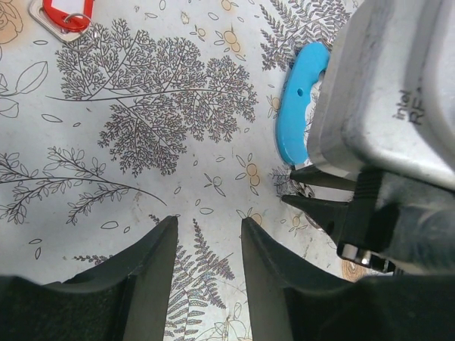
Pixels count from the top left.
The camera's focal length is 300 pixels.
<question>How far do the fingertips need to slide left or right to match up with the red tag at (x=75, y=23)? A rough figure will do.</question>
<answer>Left by 0.07 m.</answer>
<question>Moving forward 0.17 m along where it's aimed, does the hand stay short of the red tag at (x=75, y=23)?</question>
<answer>No.</answer>
